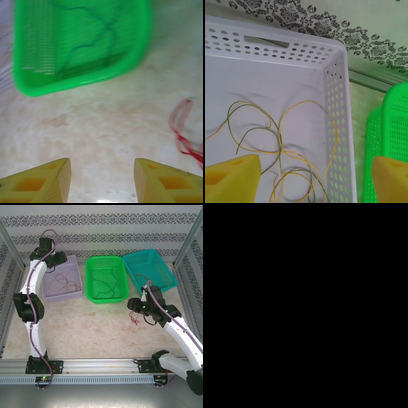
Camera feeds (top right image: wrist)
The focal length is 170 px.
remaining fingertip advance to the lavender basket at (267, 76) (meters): 0.225
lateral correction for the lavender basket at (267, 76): left
